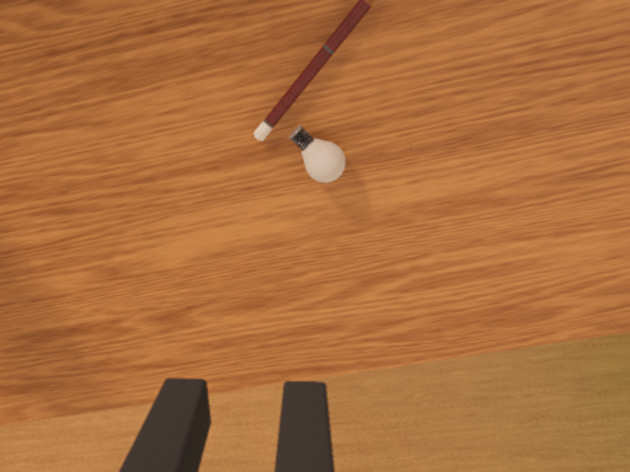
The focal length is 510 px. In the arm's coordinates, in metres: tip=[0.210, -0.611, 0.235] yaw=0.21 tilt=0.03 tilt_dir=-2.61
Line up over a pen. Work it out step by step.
Pen: pixel (313, 68)
Where the gripper would land: (309, 124)
Offset right in the picture ≈ 0.003 m
Offset up in the picture ≈ 0.036 m
Picture right, in the arm's axes = (cos(yaw), sin(yaw)) = (cos(0.21), sin(0.21)) = (0.978, 0.208)
Picture up, in the arm's axes = (-sin(yaw), cos(yaw)) = (-0.208, 0.978)
Move = offset right · picture right + offset up · picture up = 0.003 · (0.978, 0.208) + 0.036 · (-0.208, 0.978) = (-0.005, 0.036) m
New position = tip + move = (0.210, -0.611) + (-0.005, 0.036) = (0.205, -0.575) m
Length of the move = √((-0.005)² + 0.036²) = 0.036 m
Lined up already (within 0.02 m)? 0.036 ≥ 0.02, so no
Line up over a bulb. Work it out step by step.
Bulb: pixel (319, 156)
Where the gripper would land: (309, 124)
Offset right in the picture ≈ 0.007 m
Offset up in the picture ≈ -0.014 m
Picture right, in the arm's axes = (cos(yaw), sin(yaw)) = (cos(0.21), sin(0.21)) = (0.978, 0.208)
Picture up, in the arm's axes = (-sin(yaw), cos(yaw)) = (-0.208, 0.978)
Move = offset right · picture right + offset up · picture up = 0.007 · (0.978, 0.208) + (-0.014) · (-0.208, 0.978) = (0.010, -0.012) m
New position = tip + move = (0.210, -0.611) + (0.010, -0.012) = (0.220, -0.623) m
Length of the move = √(0.010² + (-0.012)²) = 0.016 m
Lined up already (within 0.02 m)? 0.016 < 0.02, so yes
